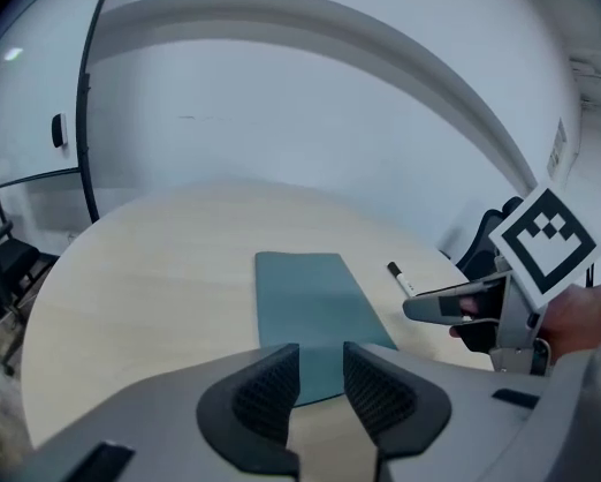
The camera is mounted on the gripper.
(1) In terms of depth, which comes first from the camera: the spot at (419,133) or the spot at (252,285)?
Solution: The spot at (252,285)
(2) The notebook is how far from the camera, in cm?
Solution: Approx. 22 cm
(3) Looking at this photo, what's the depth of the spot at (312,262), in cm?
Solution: Approx. 31 cm
